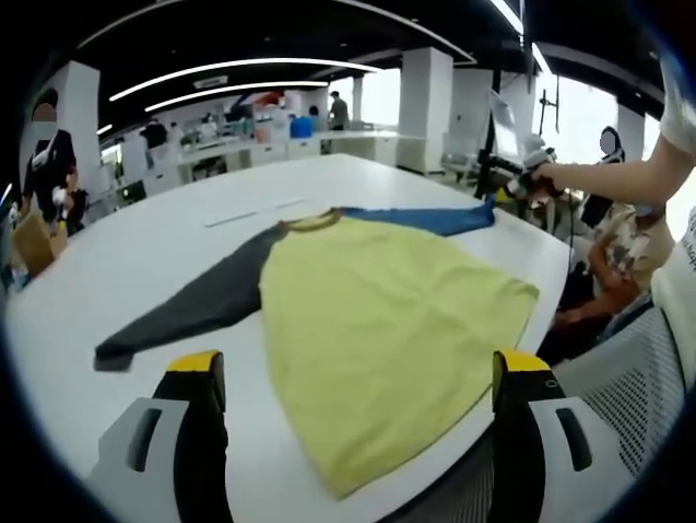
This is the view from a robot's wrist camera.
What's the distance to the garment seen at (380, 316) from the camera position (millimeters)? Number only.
264
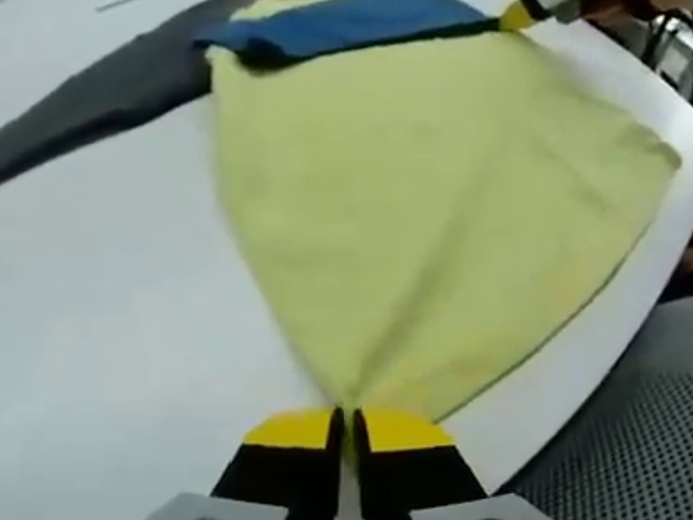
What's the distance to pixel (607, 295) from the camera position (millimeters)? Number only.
164
